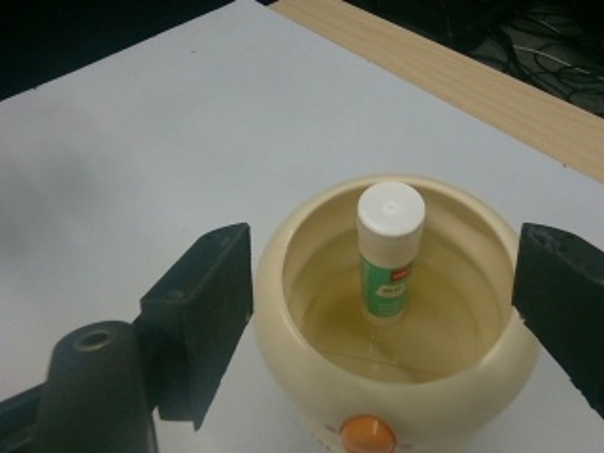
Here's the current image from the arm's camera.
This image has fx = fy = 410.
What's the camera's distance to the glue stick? 0.153 m.
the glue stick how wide 0.021 m.
